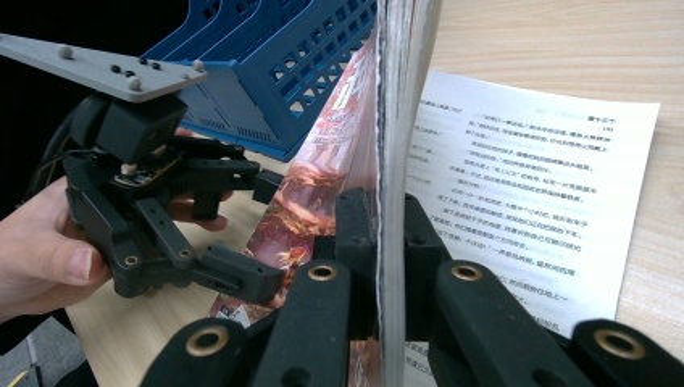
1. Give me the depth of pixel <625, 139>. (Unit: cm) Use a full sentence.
The camera depth at pixel <625, 139> is 19.6 cm.
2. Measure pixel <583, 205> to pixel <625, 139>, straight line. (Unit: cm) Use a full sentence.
Pixel <583, 205> and pixel <625, 139> sit about 5.2 cm from each other.
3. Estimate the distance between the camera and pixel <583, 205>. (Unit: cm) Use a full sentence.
Looking through the camera, pixel <583, 205> is about 18.1 cm away.
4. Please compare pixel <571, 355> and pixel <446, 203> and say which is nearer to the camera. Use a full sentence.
Between pixel <571, 355> and pixel <446, 203>, the lens is nearest to pixel <571, 355>.
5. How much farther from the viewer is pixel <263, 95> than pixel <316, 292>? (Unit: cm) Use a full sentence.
The additional distance from the camera to pixel <263, 95>, beyond pixel <316, 292>, is 20.7 cm.
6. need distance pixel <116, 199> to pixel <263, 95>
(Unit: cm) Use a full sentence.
The direct distance between pixel <116, 199> and pixel <263, 95> works out to 13.1 cm.
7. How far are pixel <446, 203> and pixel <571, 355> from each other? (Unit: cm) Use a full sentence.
Going straight from pixel <446, 203> to pixel <571, 355> covers 15.8 cm.
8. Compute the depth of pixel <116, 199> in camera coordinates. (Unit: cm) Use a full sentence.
Measured from the camera, pixel <116, 199> is 19.2 cm away.
